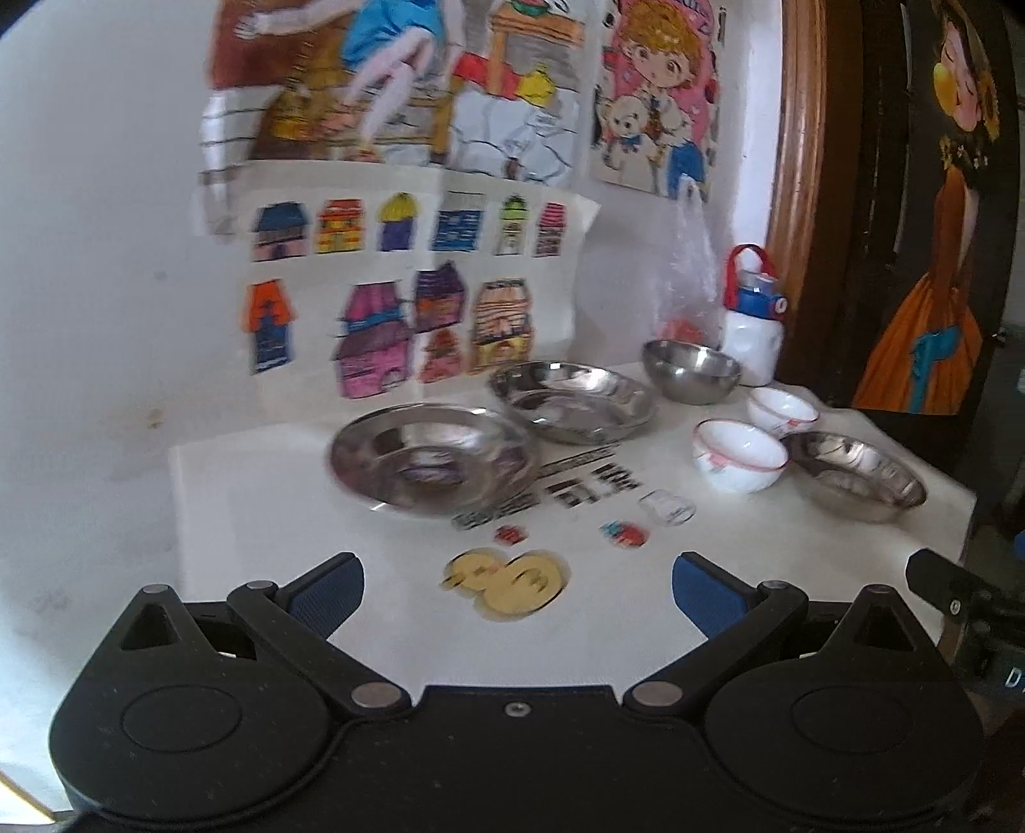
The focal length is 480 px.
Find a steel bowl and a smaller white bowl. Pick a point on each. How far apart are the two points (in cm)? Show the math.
Steel bowl: at (421, 458), depth ~ 38.3 cm
Smaller white bowl: at (738, 443), depth ~ 41.9 cm
Difference across the image ~ 28.5 cm
Depth difference = 41.9 - 38.3 = 3.6 cm
Distance = sqrt(difference across the image**2 + depth difference**2) = sqrt(28.5**2 + 3.6**2) = 28.7 cm
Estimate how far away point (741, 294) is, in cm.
59.1
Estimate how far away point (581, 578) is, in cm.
28.5
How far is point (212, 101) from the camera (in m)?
0.245
